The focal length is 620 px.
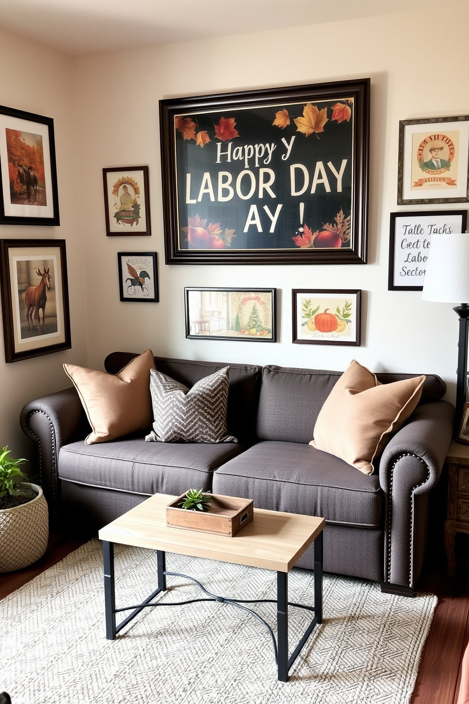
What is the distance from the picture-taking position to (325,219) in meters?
3.44

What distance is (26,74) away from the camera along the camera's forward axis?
140 inches

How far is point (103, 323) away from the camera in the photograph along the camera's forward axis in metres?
4.15

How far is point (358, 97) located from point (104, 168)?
163 centimetres

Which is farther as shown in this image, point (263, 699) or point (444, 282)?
point (444, 282)

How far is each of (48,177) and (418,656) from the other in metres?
3.17

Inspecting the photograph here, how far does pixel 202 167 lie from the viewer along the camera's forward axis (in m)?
3.67

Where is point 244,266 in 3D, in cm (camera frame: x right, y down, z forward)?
(6, -51, 370)

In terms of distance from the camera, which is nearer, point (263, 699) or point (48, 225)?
point (263, 699)

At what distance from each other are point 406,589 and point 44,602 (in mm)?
1542

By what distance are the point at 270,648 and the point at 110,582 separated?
641mm

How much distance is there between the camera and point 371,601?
8.61 feet

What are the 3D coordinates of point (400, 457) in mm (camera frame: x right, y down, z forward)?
(684, 433, 2572)

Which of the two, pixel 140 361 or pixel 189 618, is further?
pixel 140 361

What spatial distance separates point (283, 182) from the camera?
11.5 ft

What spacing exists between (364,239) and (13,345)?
204cm

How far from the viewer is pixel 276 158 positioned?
349 centimetres

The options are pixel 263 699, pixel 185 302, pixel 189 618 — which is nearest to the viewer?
pixel 263 699

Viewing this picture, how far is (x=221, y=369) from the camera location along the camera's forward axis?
3527 mm

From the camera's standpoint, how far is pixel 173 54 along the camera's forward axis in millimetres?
3654

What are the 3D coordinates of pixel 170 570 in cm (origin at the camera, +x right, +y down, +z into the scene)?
(-30, 101, 289)

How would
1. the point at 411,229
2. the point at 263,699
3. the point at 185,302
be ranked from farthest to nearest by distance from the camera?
the point at 185,302
the point at 411,229
the point at 263,699

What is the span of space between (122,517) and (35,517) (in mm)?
752
